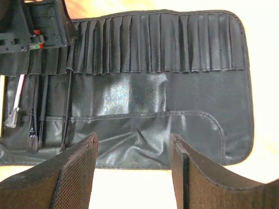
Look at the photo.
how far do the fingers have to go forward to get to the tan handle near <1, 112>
~125 mm

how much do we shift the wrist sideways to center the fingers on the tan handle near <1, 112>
207 mm to the left

